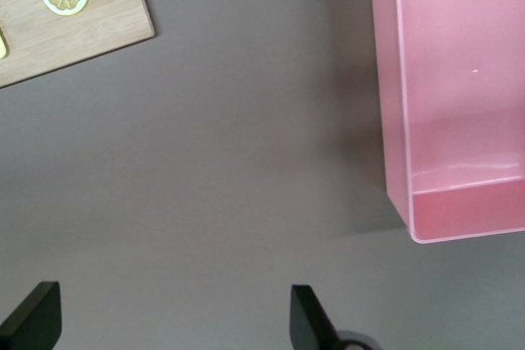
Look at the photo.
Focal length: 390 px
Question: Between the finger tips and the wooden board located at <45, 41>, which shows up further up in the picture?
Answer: The wooden board located at <45, 41>.

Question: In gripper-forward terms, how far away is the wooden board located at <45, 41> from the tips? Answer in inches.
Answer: Approx. 13.8 inches.

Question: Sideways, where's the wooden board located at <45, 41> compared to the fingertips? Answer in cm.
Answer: Left by 18.6 centimeters.

